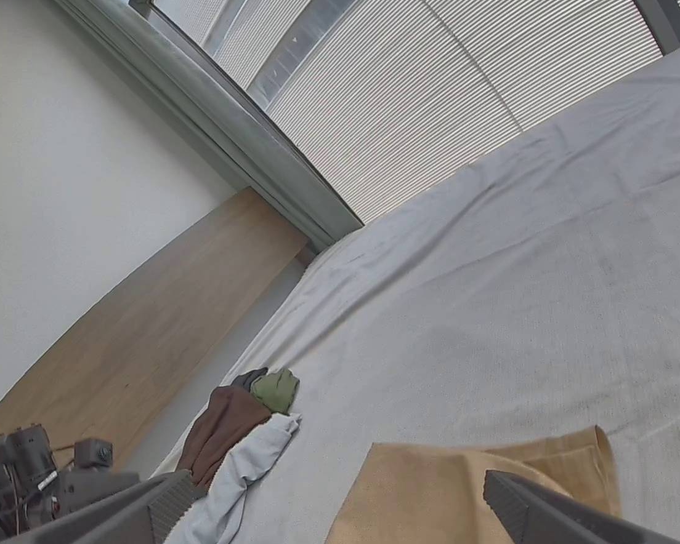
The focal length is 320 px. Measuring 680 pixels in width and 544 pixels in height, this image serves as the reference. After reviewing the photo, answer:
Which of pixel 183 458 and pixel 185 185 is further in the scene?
pixel 185 185

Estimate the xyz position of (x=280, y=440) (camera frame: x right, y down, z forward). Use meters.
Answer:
(-0.092, 0.256, 0.442)

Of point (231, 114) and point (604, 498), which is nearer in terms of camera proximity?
point (604, 498)

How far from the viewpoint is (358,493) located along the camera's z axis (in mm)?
239

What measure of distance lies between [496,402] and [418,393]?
0.334 feet

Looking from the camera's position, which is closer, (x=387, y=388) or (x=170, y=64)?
(x=387, y=388)

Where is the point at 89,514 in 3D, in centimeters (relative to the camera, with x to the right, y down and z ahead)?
(-5.5, 5.0, 4.5)

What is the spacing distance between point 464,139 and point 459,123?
0.195 ft

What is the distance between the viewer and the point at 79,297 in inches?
33.99

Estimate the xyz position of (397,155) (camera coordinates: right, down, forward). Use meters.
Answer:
(0.222, -0.455, 1.213)

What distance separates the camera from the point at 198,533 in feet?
1.128

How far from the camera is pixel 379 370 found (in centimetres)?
43.2

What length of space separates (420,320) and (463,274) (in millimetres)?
98

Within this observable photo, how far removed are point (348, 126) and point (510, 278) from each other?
1055 millimetres

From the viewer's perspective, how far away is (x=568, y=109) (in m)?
0.727

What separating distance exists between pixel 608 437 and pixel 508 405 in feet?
0.301

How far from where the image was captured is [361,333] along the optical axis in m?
0.562

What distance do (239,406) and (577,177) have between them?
718 millimetres

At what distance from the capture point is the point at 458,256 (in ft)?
1.724

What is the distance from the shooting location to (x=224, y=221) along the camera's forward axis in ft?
4.265

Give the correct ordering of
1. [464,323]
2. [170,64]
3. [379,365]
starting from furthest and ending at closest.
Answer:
1. [170,64]
2. [379,365]
3. [464,323]

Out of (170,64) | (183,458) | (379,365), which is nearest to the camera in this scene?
(379,365)

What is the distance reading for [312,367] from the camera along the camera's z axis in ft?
1.966
